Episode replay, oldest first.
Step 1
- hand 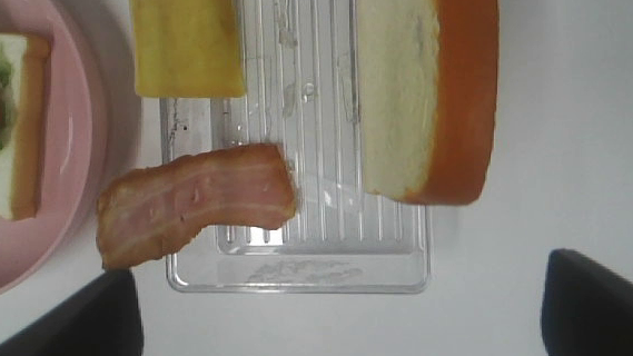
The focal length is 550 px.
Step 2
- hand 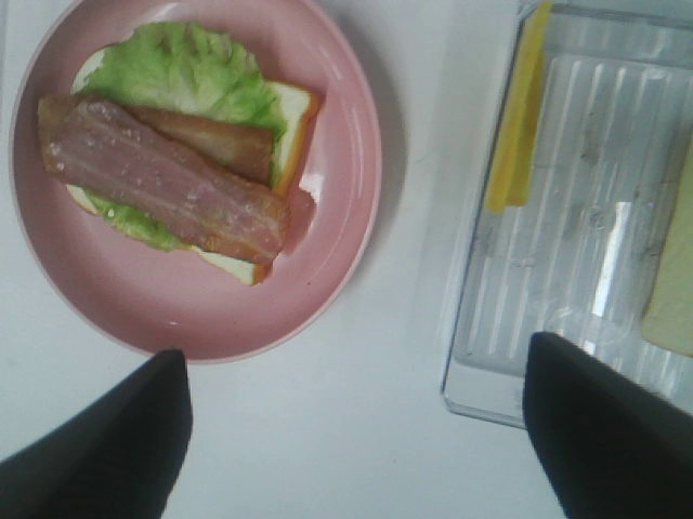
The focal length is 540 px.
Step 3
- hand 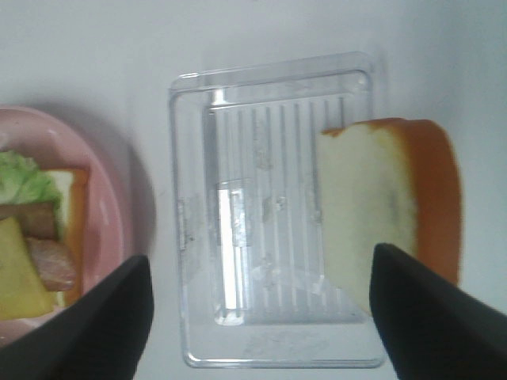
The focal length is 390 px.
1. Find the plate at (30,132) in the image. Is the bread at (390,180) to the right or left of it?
right
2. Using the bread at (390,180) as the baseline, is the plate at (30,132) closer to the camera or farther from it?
farther
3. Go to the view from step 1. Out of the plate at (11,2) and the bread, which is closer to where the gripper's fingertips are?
bread
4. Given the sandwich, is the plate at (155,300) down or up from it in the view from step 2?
down
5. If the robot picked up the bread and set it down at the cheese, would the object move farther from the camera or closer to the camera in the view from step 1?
farther
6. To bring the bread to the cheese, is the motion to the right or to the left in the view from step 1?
left
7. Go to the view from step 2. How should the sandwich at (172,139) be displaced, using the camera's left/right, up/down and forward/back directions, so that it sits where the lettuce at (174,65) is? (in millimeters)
right by 2, up by 38 and back by 0
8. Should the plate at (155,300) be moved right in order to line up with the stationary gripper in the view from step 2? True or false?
True.
